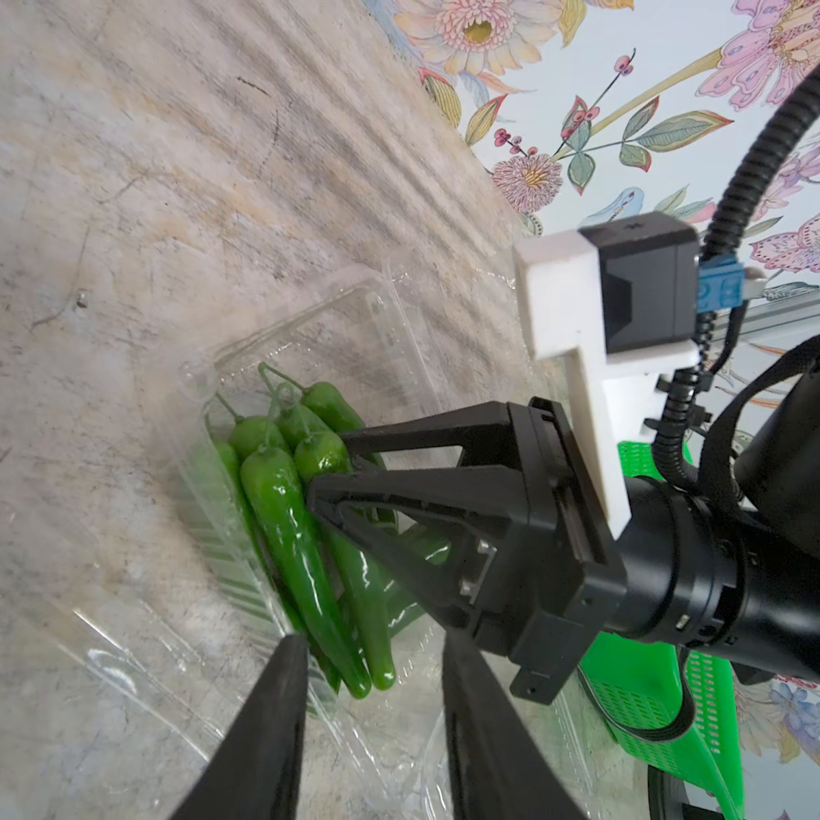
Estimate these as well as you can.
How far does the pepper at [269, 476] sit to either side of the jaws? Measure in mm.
38 millimetres left
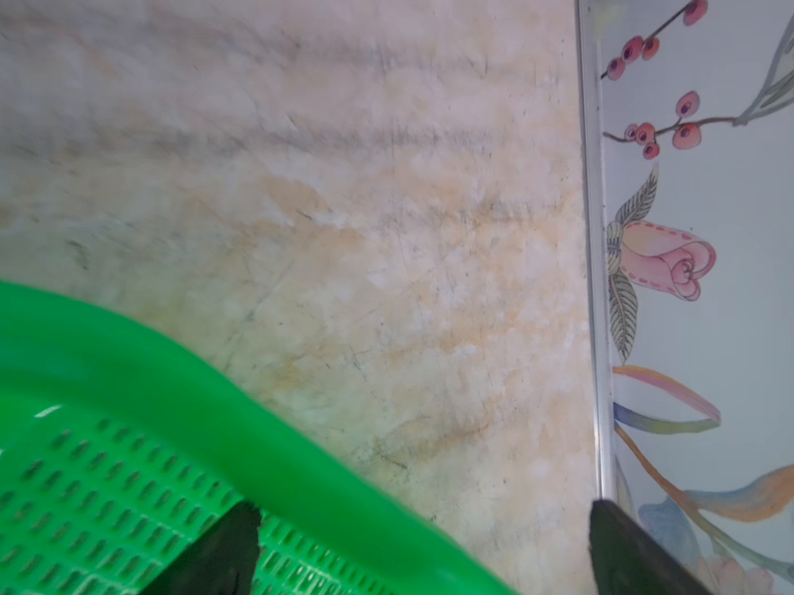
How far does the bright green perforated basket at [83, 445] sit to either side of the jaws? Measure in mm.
119 millimetres left
